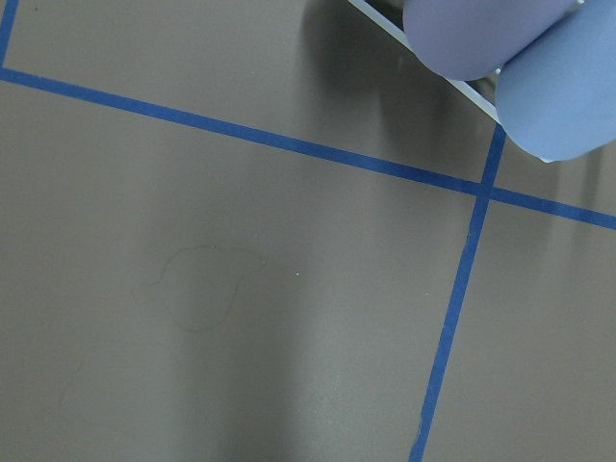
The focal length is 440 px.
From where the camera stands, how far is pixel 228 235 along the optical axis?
0.348 m

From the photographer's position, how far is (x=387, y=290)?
34.5cm

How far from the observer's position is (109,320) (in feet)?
1.157

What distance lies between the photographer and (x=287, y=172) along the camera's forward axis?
346 millimetres

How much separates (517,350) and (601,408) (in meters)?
0.079

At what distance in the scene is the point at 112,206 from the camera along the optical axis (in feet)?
1.150

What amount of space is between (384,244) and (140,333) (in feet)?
0.673

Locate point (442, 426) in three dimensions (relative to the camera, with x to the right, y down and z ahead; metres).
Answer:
(0.105, 0.154, 0.346)

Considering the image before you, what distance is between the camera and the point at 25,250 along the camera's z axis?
35.3 cm

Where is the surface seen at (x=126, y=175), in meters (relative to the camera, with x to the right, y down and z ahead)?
(-0.143, -0.042, 0.350)

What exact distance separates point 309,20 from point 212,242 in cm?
18.7

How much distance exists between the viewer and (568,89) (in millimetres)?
226

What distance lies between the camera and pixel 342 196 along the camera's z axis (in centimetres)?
34.5

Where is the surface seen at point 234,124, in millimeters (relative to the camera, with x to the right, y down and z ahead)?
(-57, -82, 346)

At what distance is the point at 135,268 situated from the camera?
0.351m

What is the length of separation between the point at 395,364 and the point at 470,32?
23.8 centimetres

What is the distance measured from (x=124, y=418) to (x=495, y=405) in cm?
29.2

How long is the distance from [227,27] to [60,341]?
281mm
